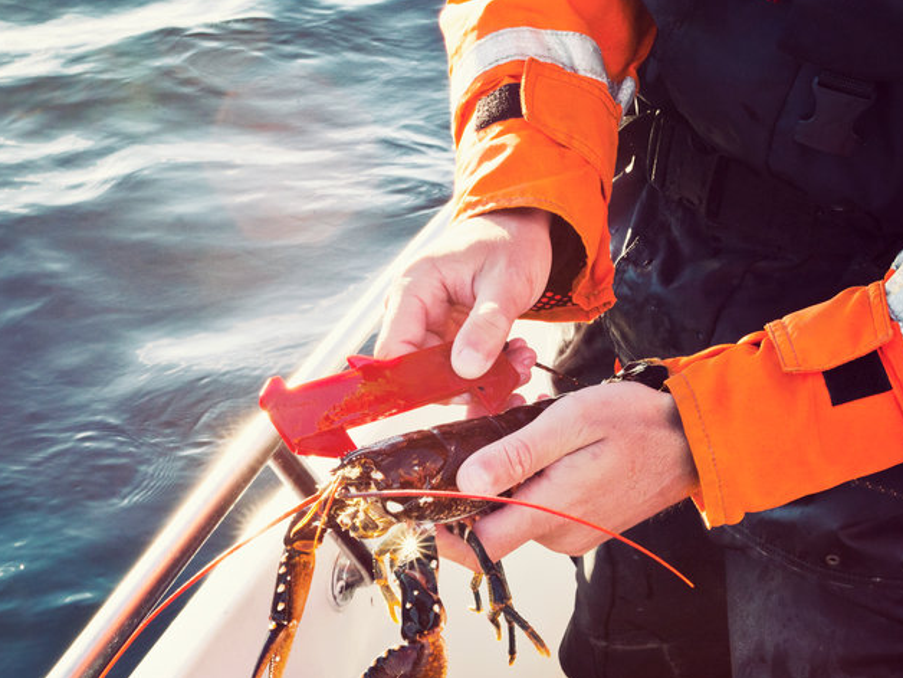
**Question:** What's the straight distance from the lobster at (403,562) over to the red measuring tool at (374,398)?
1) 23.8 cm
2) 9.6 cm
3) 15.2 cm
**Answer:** 2

